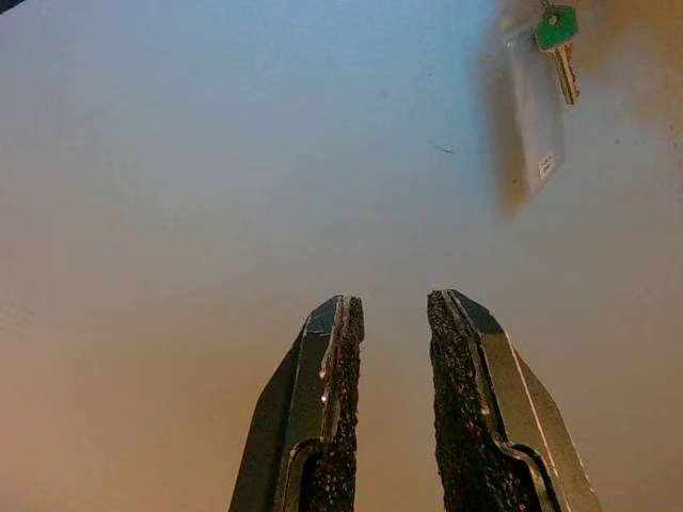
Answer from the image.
Tell me the distance between the spot at (384, 197) and the key at (554, 31). Answer in m.
Straight line: 0.125 m.
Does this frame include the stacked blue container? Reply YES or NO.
NO
The spot at (141, 169): more than 0.6 m from the lens or not? Reply YES or NO.
NO
